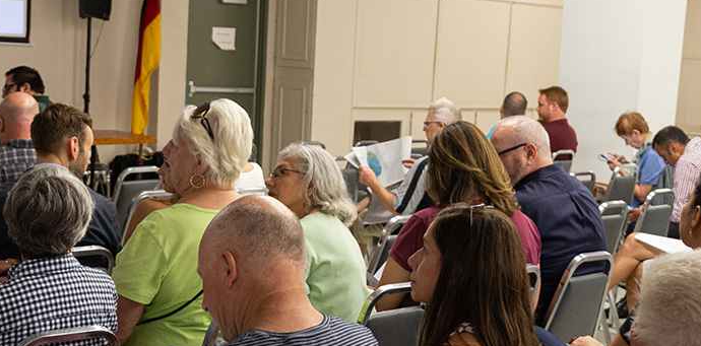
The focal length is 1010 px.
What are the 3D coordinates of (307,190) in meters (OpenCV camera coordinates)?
(-0.15, 0.06, 3.45)

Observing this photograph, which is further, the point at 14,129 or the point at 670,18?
the point at 670,18

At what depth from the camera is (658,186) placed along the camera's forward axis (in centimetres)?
710

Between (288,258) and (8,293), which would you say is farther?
(8,293)

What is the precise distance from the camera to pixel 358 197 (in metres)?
7.22

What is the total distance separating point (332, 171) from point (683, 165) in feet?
12.2

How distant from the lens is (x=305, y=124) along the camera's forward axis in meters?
10.7

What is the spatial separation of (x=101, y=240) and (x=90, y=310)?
107cm

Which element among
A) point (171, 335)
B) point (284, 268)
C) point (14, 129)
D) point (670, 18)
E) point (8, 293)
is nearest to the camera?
point (284, 268)

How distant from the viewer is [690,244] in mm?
3343

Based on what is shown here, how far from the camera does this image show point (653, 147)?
23.8 ft

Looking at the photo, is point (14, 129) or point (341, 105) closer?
point (14, 129)

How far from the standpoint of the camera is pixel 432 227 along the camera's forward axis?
2.30 m

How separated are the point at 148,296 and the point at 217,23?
806cm

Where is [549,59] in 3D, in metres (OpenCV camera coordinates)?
(2.49, -1.42, 12.59)

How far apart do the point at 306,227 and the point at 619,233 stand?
2.85m

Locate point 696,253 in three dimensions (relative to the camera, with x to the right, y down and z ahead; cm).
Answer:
(45, 10, 129)

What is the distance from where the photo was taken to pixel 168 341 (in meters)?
2.84

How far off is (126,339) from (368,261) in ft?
10.9

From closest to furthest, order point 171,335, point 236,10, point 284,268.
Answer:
point 284,268, point 171,335, point 236,10

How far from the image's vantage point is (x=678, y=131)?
728cm

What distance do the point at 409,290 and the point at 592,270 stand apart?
50.5 inches

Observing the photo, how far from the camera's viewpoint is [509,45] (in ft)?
39.7
